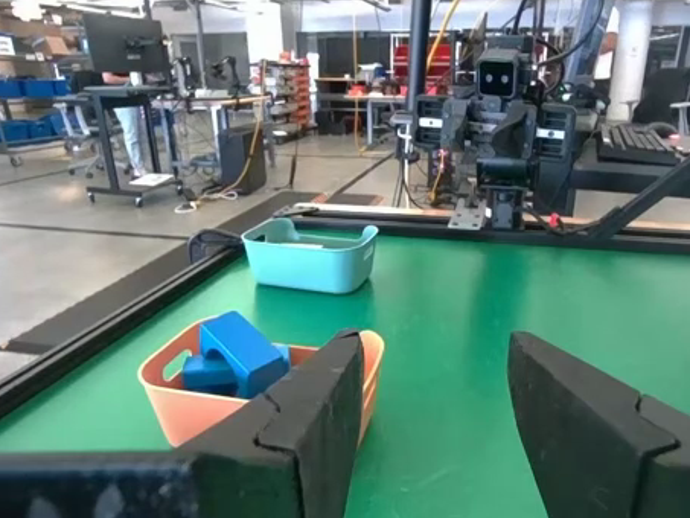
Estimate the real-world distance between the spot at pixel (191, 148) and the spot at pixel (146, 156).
approx. 398 mm
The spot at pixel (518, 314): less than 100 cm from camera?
yes
